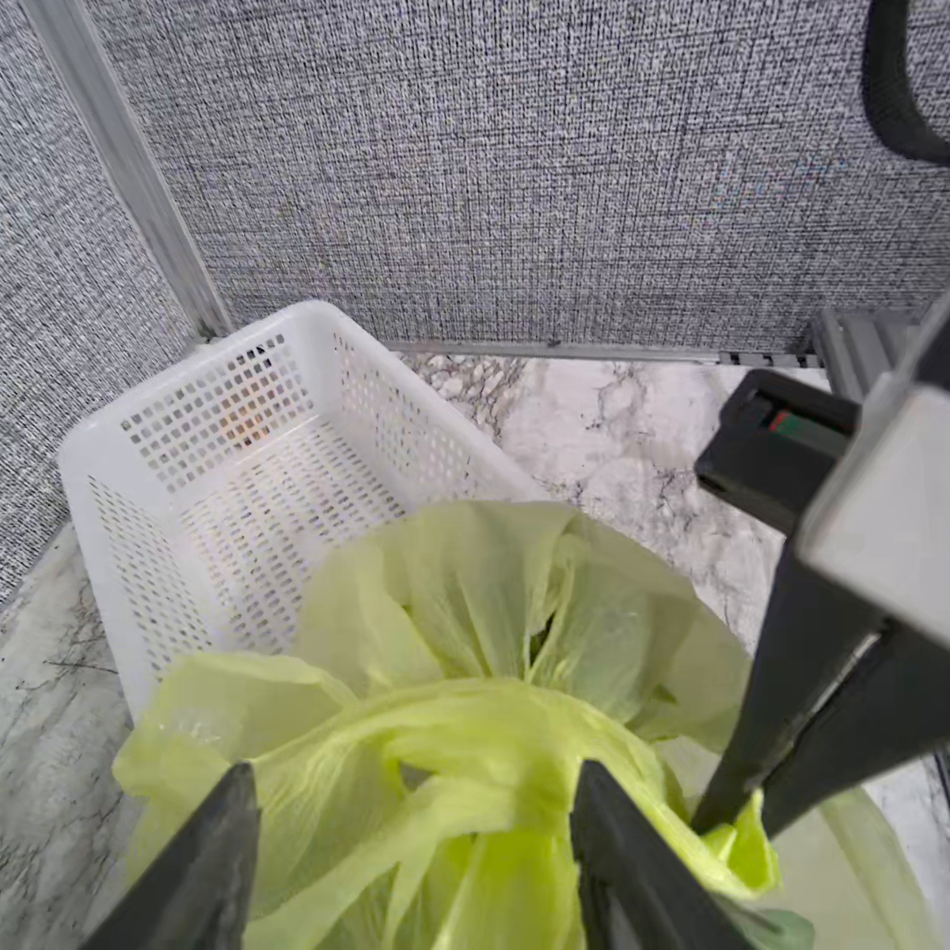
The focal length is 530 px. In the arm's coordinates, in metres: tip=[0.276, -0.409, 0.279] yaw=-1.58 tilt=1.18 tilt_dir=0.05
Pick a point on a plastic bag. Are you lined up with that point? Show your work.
Plastic bag: pixel (507, 644)
Where the gripper would land if lowered vertically: (428, 823)
Error right in the picture ≈ 0.024 m
Error up in the picture ≈ 0.049 m
Picture right, in the arm's axes = (cos(yaw), sin(yaw)) = (cos(-1.58), sin(-1.58)) = (-0.009, -1.000)
Picture up, in the arm's axes = (-sin(yaw), cos(yaw)) = (1.000, -0.009)
Move = error right × picture right + error up × picture up = 0.024 × (-0.009, -1.000) + 0.049 × (1.000, -0.009) = (0.049, -0.024) m
Target = tip + move = (0.276, -0.409) + (0.049, -0.024) = (0.325, -0.433) m
Distance to move = √(0.049² + (-0.024)²) = 0.055 m
Lined up (within 0.02 m)? 0.055 ≥ 0.02, so no
